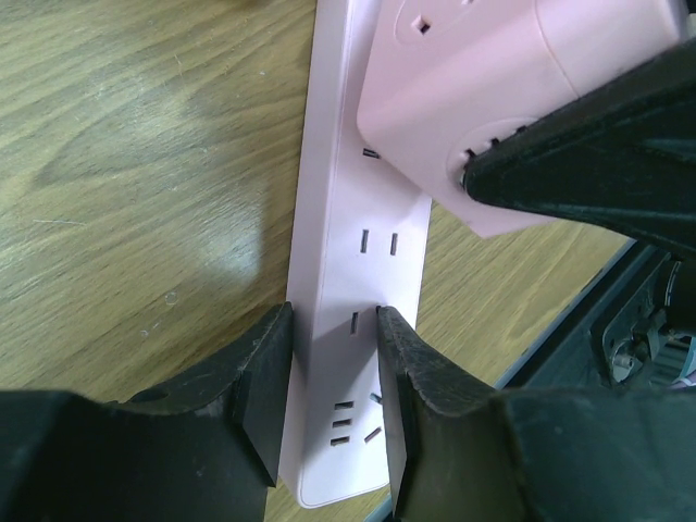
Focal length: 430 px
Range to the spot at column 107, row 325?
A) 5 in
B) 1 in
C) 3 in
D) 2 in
A

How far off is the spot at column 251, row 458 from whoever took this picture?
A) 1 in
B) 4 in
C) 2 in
B

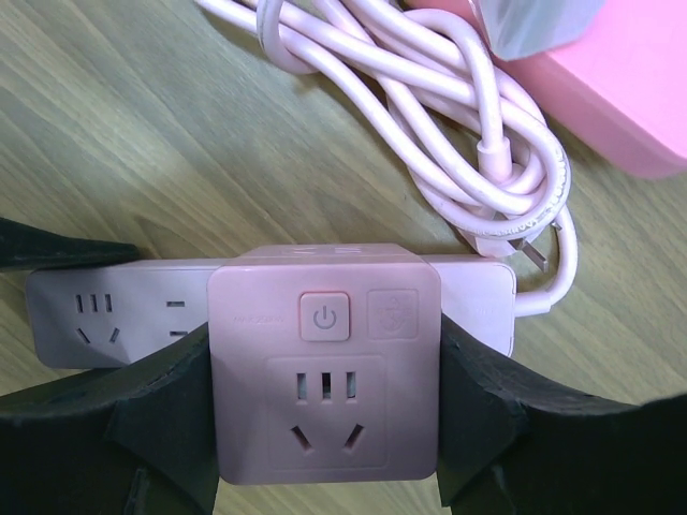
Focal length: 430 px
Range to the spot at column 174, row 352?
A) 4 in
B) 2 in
A

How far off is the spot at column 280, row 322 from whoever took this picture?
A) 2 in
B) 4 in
B

